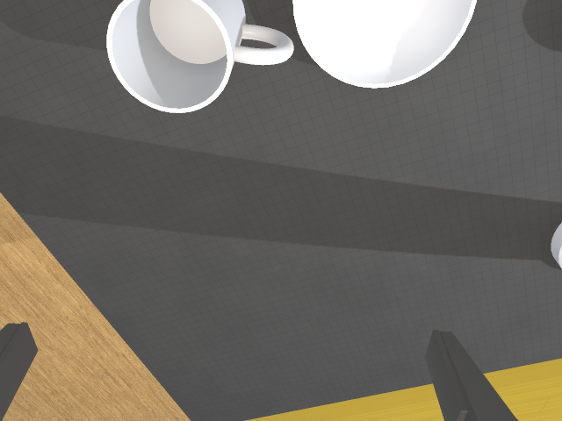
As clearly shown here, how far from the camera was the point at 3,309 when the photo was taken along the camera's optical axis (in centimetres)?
157.2

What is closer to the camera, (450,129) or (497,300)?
(450,129)

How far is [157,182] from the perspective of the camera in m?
0.441

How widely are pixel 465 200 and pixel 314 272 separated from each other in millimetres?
165

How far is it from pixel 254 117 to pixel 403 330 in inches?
12.11

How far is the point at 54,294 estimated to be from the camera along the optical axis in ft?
5.011

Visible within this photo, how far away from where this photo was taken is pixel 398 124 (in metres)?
0.402

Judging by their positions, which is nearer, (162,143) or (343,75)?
(343,75)

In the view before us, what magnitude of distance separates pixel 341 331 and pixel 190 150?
0.277m

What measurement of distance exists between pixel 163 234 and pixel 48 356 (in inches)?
59.39

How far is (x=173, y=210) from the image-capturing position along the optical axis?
0.458 meters

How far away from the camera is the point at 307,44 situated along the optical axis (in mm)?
336

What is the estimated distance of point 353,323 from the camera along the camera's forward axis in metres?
0.542

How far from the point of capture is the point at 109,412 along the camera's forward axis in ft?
6.228

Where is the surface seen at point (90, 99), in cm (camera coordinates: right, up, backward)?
(-15.9, 9.2, -39.6)

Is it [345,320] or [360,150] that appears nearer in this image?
[360,150]

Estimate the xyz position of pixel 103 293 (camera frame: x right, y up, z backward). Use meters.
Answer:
(-0.196, -0.091, -0.524)
